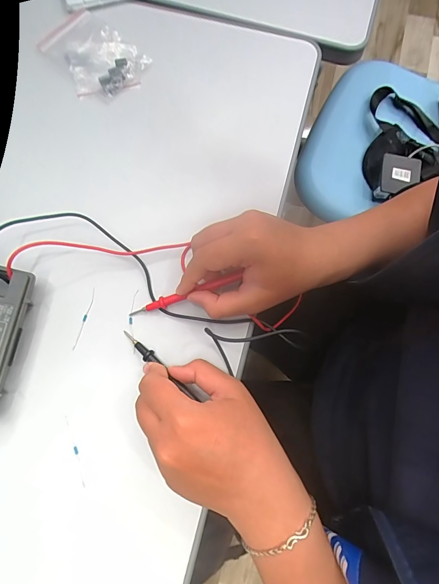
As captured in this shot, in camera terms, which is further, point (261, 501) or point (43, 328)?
point (43, 328)

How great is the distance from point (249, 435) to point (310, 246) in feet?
0.480

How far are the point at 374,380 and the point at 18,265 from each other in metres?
0.328

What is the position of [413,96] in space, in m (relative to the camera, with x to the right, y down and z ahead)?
(0.364, -0.369, 0.636)

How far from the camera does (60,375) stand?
287 mm

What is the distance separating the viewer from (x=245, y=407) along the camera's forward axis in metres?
0.236

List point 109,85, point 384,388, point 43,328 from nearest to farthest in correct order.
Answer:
point 384,388 → point 43,328 → point 109,85

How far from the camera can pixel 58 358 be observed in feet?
0.951

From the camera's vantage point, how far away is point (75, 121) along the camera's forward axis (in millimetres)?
372

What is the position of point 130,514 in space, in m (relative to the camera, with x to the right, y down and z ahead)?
(-0.069, 0.173, 0.261)

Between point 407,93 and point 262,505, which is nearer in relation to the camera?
point 262,505

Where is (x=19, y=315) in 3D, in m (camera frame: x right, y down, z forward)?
(-0.162, 0.019, 0.271)

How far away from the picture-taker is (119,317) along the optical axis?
0.984 feet

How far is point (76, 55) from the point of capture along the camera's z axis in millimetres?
353

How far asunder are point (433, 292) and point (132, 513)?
269 mm

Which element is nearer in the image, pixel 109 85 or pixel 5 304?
pixel 5 304

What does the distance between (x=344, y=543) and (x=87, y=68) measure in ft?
1.568

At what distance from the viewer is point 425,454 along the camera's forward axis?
0.699 feet

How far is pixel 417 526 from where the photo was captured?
195 mm

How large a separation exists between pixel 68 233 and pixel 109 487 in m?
0.226

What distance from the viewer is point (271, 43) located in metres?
0.372

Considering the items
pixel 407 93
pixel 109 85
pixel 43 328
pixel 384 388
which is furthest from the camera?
pixel 407 93

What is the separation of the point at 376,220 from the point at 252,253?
0.439 ft
